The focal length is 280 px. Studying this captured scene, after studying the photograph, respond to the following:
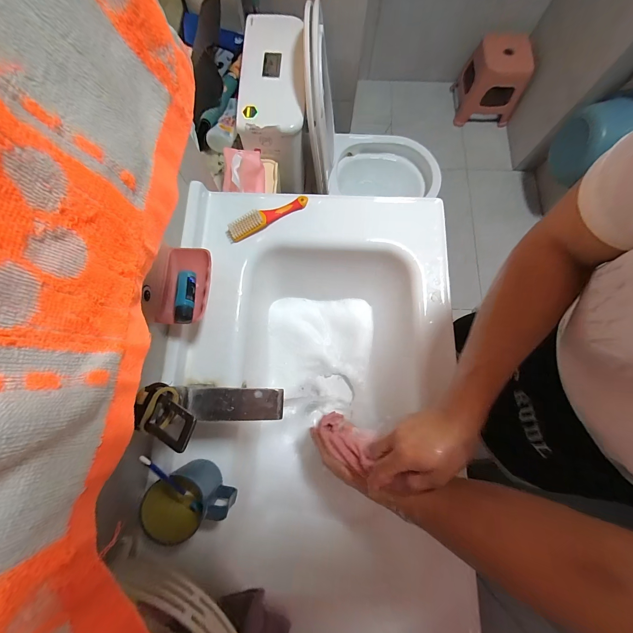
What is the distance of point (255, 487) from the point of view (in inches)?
20.82

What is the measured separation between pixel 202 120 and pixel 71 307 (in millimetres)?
765

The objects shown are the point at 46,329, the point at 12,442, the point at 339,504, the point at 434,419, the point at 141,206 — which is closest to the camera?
the point at 12,442

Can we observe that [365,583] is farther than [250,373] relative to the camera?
No

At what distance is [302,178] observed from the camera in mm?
840

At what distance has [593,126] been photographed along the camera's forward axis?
3.765ft

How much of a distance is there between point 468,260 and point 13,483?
2.008 metres

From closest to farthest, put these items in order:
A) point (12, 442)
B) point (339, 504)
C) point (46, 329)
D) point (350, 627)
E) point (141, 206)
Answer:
point (12, 442) < point (46, 329) < point (141, 206) < point (350, 627) < point (339, 504)

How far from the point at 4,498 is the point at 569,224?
0.478m

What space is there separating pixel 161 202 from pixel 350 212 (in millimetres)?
430

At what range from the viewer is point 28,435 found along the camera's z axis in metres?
0.112

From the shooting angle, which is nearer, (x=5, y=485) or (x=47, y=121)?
(x=5, y=485)

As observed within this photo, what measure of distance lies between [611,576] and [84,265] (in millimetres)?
433

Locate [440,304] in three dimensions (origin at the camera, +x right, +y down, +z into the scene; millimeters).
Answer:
(233, -22, 528)

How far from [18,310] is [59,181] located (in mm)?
64

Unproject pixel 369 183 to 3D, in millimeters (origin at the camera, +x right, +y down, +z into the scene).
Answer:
(244, -611, 1284)

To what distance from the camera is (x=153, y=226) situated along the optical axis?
0.663 ft

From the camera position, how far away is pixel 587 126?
3.818ft

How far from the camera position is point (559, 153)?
1279 mm

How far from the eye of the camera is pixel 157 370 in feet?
1.528

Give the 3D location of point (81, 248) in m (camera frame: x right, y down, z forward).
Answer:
(-0.121, -0.035, 0.144)

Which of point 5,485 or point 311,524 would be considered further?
point 311,524

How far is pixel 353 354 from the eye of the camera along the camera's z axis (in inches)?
25.09
